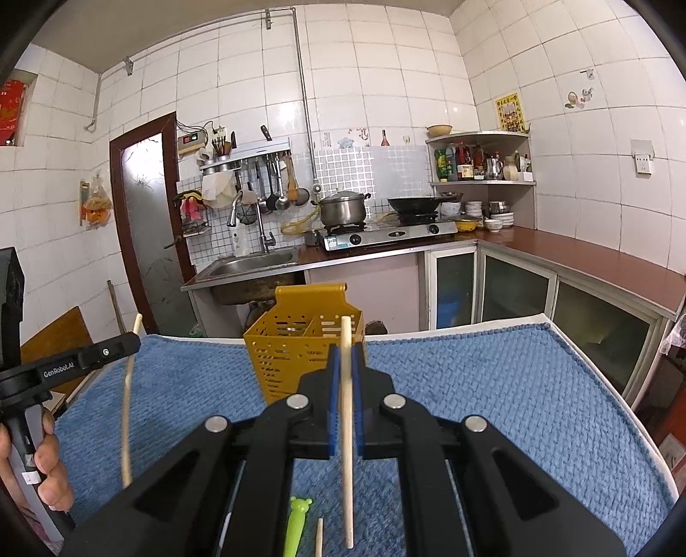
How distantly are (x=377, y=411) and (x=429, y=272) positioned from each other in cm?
128.3

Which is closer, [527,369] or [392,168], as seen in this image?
[527,369]

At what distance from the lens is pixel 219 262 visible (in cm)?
151.8

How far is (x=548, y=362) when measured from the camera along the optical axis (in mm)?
346

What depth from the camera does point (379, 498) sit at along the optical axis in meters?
0.207

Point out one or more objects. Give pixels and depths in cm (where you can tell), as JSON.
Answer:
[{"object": "yellow holder", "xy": [283, 356], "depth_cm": 32.7}, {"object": "brown counter", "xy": [600, 262]}, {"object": "towel", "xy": [493, 386], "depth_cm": 33.7}, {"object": "green-handled utensil", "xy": [296, 523]}]

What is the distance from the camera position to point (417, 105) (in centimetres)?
155.9

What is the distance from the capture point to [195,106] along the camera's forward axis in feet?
4.307

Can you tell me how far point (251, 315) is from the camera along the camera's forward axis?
1761 millimetres

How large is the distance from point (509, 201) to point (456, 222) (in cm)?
62.1

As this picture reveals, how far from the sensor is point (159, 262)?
161.2 centimetres

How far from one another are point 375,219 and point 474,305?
84.8 cm

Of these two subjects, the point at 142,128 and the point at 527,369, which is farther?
the point at 142,128

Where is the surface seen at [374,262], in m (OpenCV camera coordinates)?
(0.147, -0.092, 1.267)

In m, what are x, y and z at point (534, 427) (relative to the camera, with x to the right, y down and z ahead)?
(0.253, 0.193, 0.240)

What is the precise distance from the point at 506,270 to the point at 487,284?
0.643 feet

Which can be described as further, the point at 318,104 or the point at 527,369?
the point at 318,104

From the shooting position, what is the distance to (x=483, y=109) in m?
1.533
